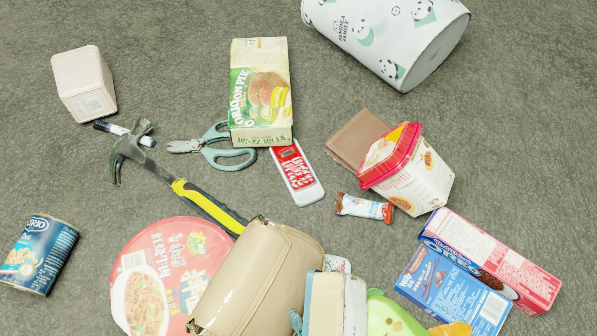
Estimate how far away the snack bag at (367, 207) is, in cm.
72.9
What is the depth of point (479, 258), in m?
0.644
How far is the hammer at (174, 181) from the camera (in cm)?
73.3
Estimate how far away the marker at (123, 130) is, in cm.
80.6
